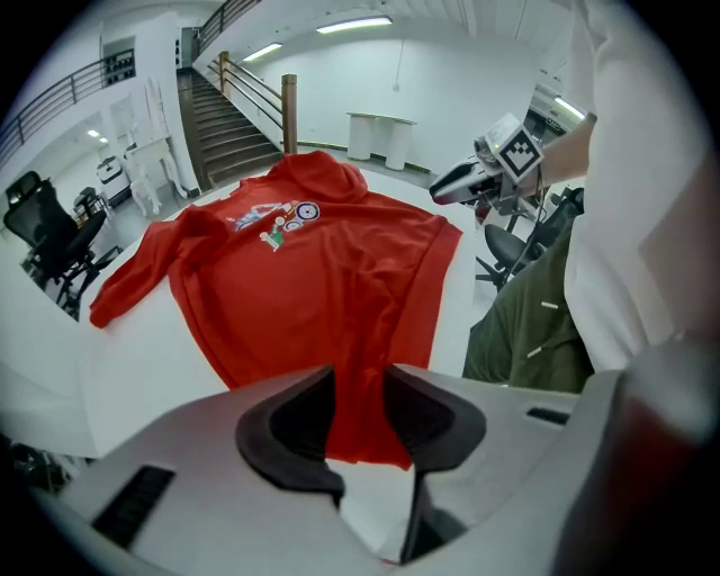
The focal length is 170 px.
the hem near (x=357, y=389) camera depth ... 12.7 cm
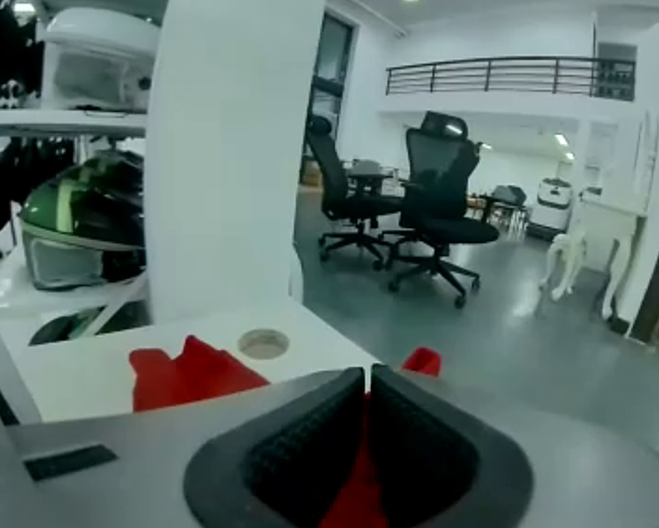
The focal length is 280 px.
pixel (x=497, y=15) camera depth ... 397.8 cm
